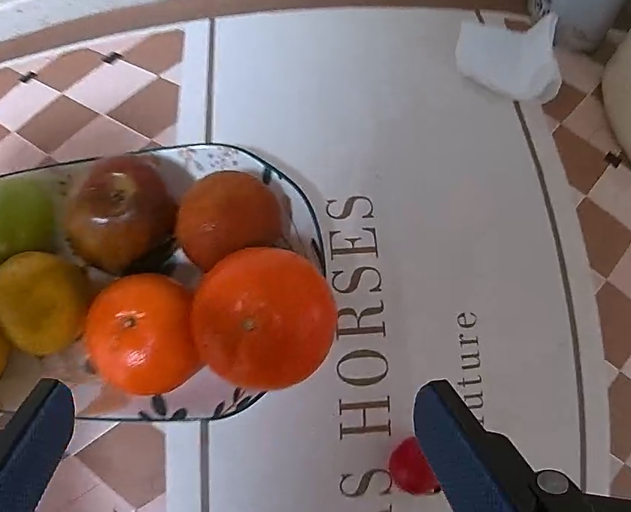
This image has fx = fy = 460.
What's the distance to the plate located at 296,198 from the camera position in millimeters? Format: JSON
Answer: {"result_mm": 253}
What's the 3D distance the desk located at 396,138 to the plate located at 296,198 in millimeters? Format: JSON
Answer: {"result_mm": 93}
closer one? pixel 22,355 / the desk located at 396,138
Format: JSON
Answer: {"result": "pixel 22,355"}
What's the distance to pixel 560,296 from the camera position in millimeters? Format: JSON
Answer: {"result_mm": 265}
